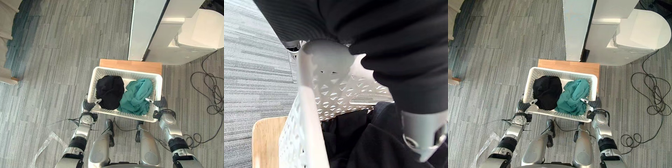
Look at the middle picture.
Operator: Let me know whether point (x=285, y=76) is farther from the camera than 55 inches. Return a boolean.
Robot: false
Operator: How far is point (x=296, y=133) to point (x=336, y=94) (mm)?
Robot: around 79 millimetres
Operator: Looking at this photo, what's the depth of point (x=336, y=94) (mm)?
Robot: around 160 millimetres
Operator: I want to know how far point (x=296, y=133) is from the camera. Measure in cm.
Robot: around 9.5 centimetres
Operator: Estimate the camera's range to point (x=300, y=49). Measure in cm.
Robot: around 7.7 centimetres
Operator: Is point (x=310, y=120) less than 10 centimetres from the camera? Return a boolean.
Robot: true
